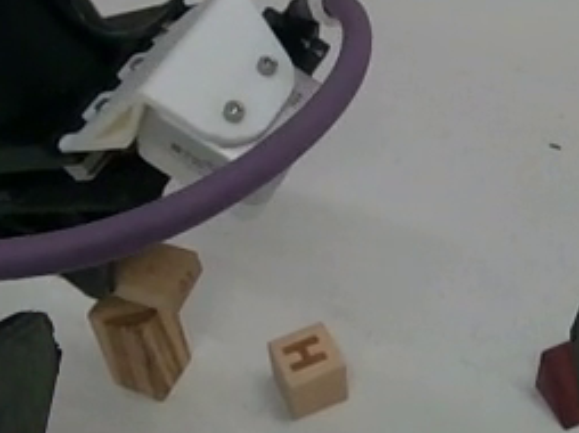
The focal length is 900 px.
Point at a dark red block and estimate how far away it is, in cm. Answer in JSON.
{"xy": [555, 374], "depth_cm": 43.0}
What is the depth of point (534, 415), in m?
0.44
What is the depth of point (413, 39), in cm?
64.8
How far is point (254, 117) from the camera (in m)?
0.24
